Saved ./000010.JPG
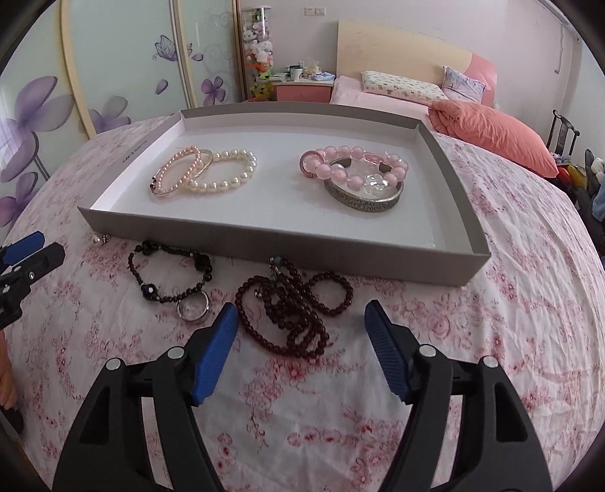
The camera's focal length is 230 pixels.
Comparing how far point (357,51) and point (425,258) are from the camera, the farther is point (357,51).
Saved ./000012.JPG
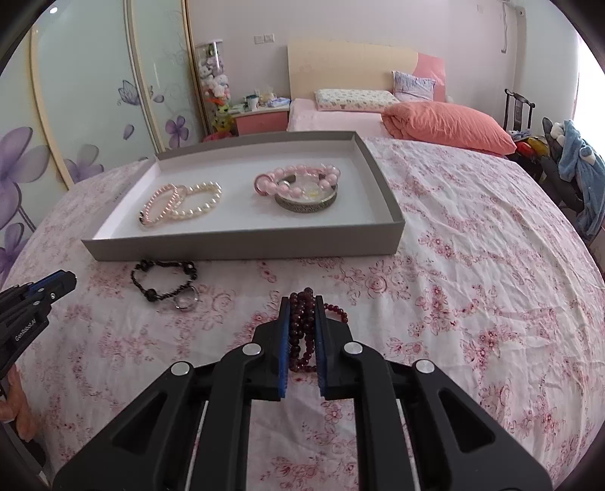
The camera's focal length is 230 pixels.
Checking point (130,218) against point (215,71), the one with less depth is point (130,218).
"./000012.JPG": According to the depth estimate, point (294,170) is 267 millimetres from the camera.
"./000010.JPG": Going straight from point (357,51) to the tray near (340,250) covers 2102 millimetres.
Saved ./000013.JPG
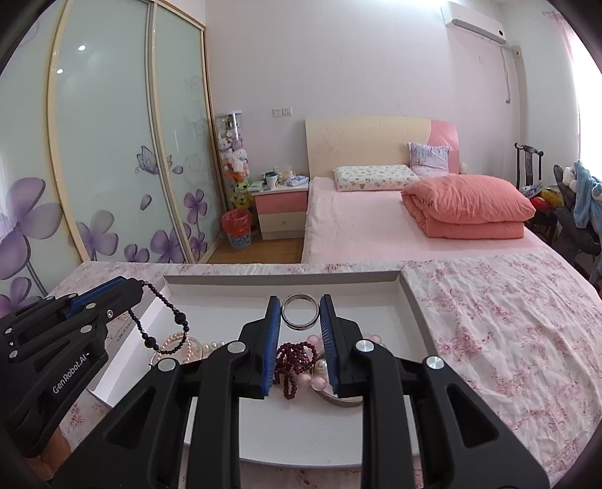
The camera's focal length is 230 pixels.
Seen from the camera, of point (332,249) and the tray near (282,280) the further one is point (332,249).
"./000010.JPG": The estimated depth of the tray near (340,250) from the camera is 118 millimetres.
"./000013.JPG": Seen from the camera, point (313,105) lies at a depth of 1828 millimetres.
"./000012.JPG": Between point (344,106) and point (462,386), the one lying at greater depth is point (344,106).
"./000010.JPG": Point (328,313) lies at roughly 122 millimetres from the camera.
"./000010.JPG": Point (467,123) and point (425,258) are 1032 millimetres apart.
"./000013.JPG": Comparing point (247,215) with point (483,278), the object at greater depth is point (247,215).
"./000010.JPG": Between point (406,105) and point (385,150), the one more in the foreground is point (385,150).
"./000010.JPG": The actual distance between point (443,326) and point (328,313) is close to 71 millimetres.
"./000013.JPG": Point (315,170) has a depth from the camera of 2028 millimetres.
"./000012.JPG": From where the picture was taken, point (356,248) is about 178 millimetres away.
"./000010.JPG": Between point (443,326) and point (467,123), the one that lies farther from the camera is point (467,123).
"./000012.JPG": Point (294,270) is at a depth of 180 millimetres.
